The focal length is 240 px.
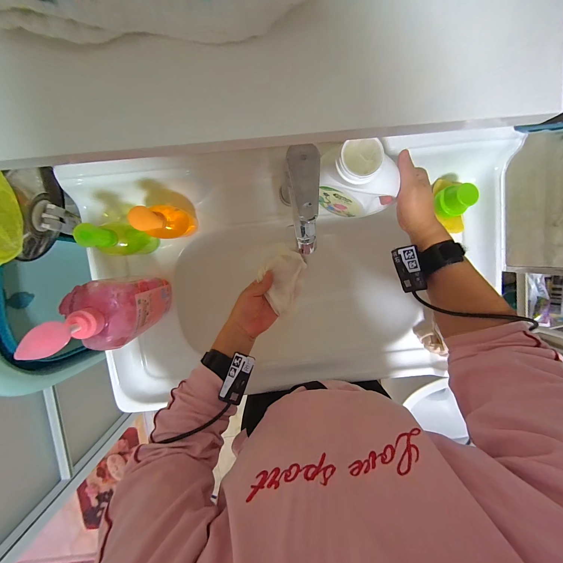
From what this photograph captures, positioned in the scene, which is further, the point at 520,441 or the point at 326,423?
the point at 326,423

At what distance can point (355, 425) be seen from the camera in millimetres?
314

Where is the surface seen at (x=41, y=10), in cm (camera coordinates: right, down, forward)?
(-11.9, -13.5, 12.1)

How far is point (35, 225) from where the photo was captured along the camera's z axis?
1.282 ft

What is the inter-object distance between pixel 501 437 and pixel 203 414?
0.341 meters

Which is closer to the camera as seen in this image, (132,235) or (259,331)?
(259,331)

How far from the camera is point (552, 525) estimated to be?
0.157 m

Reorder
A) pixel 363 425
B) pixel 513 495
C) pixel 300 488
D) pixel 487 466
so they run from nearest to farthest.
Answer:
pixel 513 495
pixel 487 466
pixel 300 488
pixel 363 425

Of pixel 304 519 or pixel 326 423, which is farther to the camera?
pixel 326 423

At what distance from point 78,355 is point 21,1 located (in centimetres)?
93.6

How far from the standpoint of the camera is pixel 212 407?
349 mm

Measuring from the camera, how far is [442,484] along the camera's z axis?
8.11 inches

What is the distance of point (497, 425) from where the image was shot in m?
0.240

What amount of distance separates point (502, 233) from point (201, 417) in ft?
2.076

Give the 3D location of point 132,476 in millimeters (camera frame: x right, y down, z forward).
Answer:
(-174, 226, 284)

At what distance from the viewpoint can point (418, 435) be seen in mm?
250

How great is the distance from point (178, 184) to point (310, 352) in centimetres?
49.9

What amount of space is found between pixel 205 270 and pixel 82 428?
0.761 meters

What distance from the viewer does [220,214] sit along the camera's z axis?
1.665 feet

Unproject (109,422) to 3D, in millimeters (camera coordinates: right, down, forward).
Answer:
(-651, 532, 922)

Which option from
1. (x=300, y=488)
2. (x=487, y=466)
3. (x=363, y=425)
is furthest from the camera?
(x=363, y=425)

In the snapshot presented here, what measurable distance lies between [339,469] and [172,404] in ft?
0.800

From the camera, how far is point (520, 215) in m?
0.451
